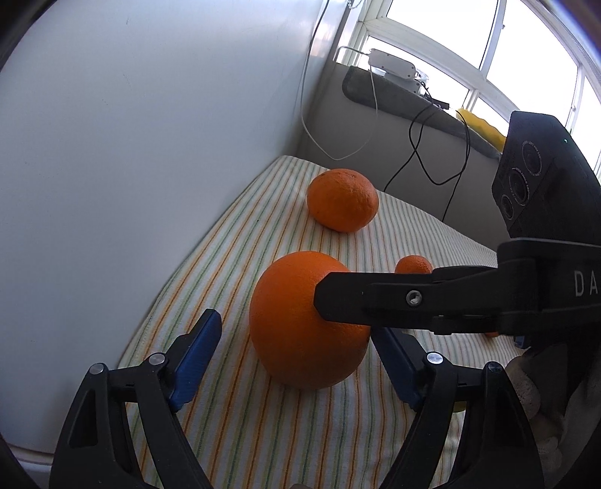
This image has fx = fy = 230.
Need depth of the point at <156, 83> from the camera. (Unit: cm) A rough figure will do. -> 6
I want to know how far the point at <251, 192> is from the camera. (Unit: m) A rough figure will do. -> 0.24
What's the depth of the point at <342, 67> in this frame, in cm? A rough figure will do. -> 37
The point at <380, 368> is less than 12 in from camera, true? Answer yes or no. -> yes
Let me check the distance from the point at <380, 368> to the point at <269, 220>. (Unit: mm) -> 155
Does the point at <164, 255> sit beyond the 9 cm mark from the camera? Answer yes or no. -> yes
